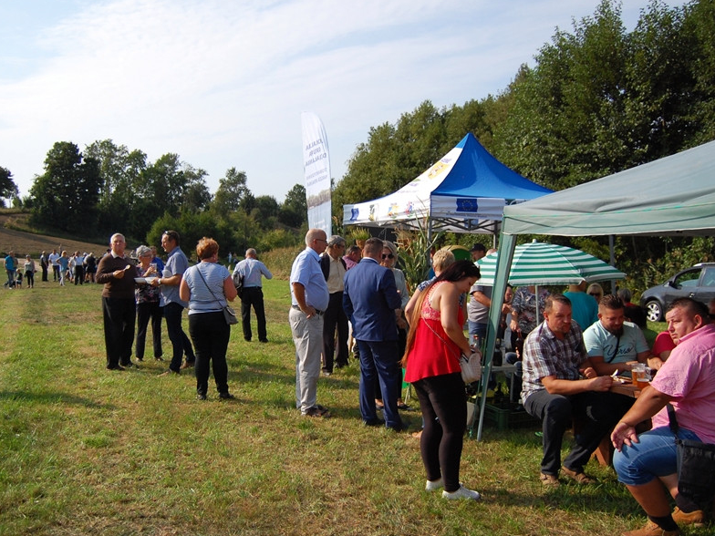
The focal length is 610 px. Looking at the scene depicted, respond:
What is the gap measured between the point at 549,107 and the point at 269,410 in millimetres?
17859

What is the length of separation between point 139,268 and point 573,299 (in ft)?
18.8

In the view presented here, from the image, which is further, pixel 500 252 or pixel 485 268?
pixel 485 268

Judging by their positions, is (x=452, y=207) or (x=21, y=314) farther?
(x=21, y=314)

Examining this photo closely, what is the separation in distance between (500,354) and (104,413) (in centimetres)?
412

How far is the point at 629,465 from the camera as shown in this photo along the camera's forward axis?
3.46 metres

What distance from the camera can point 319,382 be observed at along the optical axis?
7.28 meters

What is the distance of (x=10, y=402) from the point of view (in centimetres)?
605

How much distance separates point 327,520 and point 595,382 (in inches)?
77.0

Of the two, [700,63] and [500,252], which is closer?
[500,252]

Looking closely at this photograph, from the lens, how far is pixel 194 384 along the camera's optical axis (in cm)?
712

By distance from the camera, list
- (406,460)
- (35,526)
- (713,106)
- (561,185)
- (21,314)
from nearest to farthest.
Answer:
(35,526) → (406,460) → (21,314) → (713,106) → (561,185)

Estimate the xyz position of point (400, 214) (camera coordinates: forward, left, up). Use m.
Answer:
(10.35, -0.73, 0.91)

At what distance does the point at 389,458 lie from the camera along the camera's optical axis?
483 centimetres

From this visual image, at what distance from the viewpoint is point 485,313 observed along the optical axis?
22.5 feet

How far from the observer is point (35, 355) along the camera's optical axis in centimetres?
876

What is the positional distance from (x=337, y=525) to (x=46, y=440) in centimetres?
280

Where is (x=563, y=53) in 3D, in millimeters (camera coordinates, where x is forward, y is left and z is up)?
(20610, -6860, 7184)

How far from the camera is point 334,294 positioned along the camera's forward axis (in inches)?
313

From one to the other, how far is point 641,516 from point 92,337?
9.40m

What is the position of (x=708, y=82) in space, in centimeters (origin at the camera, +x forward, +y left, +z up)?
(1721, -966, 513)

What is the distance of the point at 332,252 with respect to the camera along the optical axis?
7.11 m

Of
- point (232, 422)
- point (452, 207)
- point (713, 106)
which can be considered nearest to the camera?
point (232, 422)
